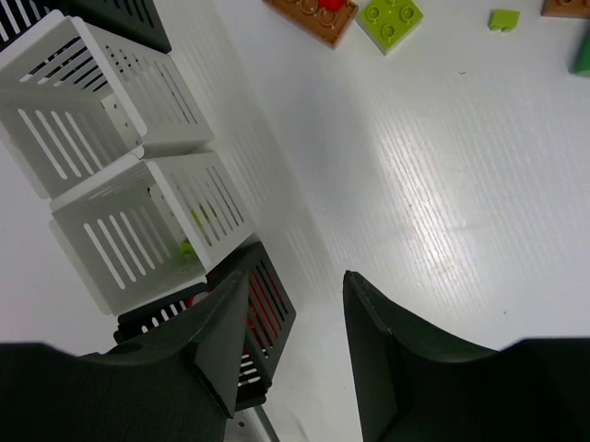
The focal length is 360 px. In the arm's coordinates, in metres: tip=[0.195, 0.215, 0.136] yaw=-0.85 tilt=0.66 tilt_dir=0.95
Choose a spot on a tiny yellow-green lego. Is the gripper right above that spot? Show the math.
Tiny yellow-green lego: at (502, 20)
Spot straight below the gripper: (329, 212)
Offset right in the image ≈ 0.117 m
Offset up in the image ≈ 0.136 m
Image right, in the arm's axes = (cos(yaw), sin(yaw)) = (cos(-0.85), sin(-0.85)) = (0.660, -0.751)
Image up, in the arm's axes = (-sin(yaw), cos(yaw)) = (0.751, 0.660)
Move = offset right × image right + offset up × image up = 0.117 × (0.660, -0.751) + 0.136 × (0.751, 0.660) = (0.179, 0.002) m
Goal = tip + move = (0.195, 0.215) + (0.179, 0.002) = (0.374, 0.217) m
Length of the move = √(0.179² + 0.002²) = 0.179 m
Lined up (within 0.02 m)? 0.179 ≥ 0.02, so no
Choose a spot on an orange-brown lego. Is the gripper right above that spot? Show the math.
Orange-brown lego: at (324, 23)
Spot straight below the gripper: (329, 212)
Offset right in the image ≈ -0.004 m
Offset up in the image ≈ 0.139 m
Image right, in the arm's axes = (cos(yaw), sin(yaw)) = (cos(-0.85), sin(-0.85)) = (0.660, -0.751)
Image up, in the arm's axes = (-sin(yaw), cos(yaw)) = (0.751, 0.660)
Move = offset right × image right + offset up × image up = -0.004 × (0.660, -0.751) + 0.139 × (0.751, 0.660) = (0.102, 0.095) m
Goal = tip + move = (0.195, 0.215) + (0.102, 0.095) = (0.297, 0.310) m
Length of the move = √(0.102² + 0.095²) = 0.139 m
Lined up (within 0.02 m)? 0.139 ≥ 0.02, so no
